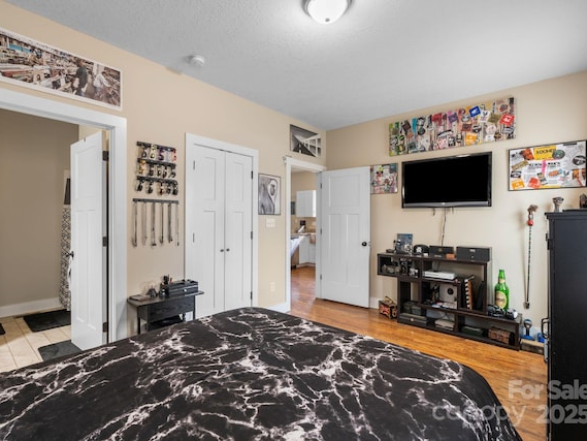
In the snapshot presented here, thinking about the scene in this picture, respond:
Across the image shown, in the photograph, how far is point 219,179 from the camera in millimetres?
3427

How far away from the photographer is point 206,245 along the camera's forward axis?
3.32 meters

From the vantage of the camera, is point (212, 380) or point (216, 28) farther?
point (216, 28)

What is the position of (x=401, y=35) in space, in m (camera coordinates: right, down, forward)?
(0.86, -1.47, 2.43)

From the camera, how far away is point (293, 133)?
175 inches

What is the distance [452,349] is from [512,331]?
711mm

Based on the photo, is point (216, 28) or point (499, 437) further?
point (216, 28)

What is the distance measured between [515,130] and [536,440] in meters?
2.97

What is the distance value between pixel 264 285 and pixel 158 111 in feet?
7.91

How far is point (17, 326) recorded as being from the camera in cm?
345

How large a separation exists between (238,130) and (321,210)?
76.7 inches

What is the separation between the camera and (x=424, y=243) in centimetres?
408

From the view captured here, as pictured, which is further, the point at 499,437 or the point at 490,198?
the point at 490,198

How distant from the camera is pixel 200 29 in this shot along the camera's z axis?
233cm

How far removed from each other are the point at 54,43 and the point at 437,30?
292cm

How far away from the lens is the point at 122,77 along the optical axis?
2.59 metres

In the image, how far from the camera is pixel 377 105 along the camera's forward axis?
13.0 ft

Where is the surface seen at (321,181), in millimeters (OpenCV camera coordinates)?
(449, -644, 4981)

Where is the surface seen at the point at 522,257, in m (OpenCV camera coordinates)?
(2.50, 0.41, 3.39)

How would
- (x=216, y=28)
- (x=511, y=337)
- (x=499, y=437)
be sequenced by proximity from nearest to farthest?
(x=499, y=437), (x=216, y=28), (x=511, y=337)

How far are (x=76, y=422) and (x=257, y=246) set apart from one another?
3.06 metres

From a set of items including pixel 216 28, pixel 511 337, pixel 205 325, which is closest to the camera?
pixel 205 325

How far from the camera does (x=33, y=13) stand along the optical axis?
211 cm
